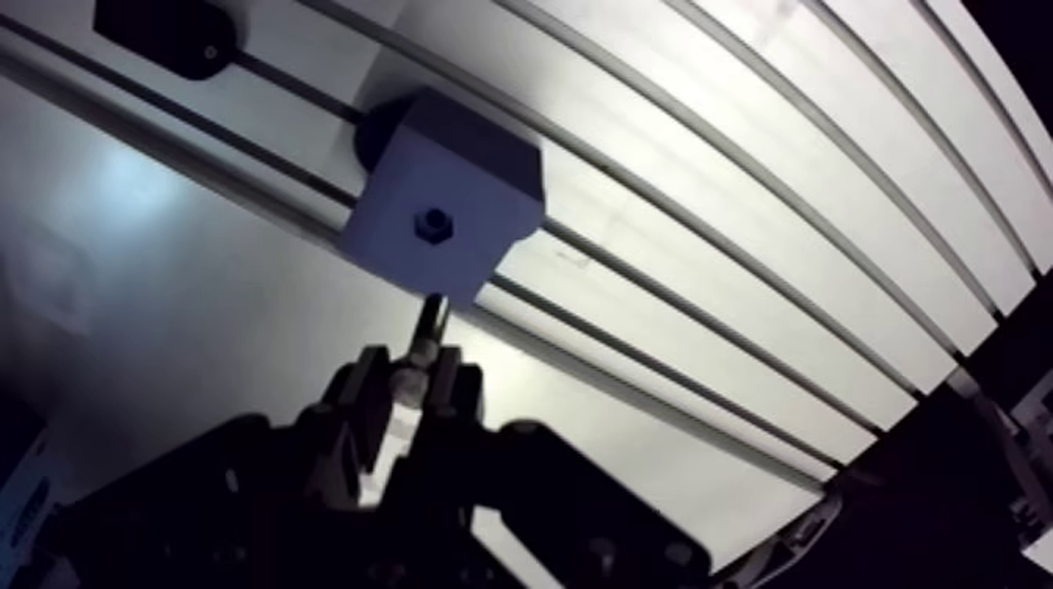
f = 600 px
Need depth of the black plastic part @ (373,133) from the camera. Approx. 30.9cm
